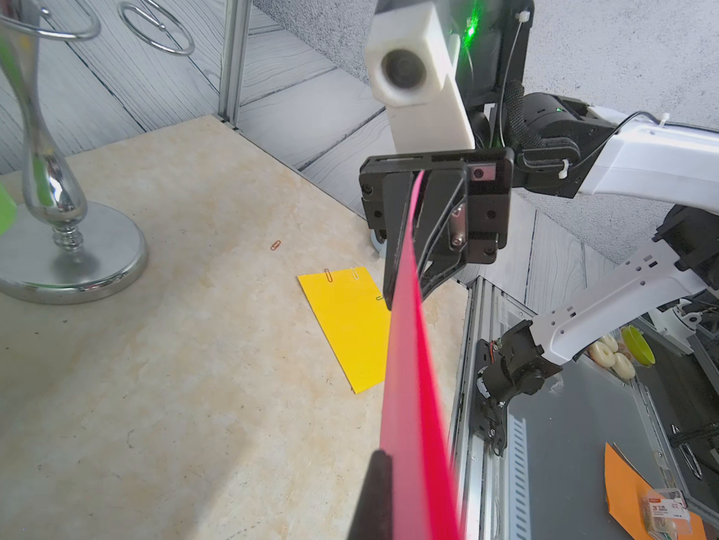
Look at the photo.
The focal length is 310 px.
the surface at (203, 386) depth (from camera) - 36.8 centimeters.
camera proximity the surface at (495, 153) vs the surface at (248, 287) - The surface at (495, 153).
distance camera to the surface at (554, 241) - 70.4 centimeters.
the surface at (644, 387) vs the surface at (486, 440) farther - The surface at (644, 387).
the surface at (180, 354) depth value - 38.1 centimeters.
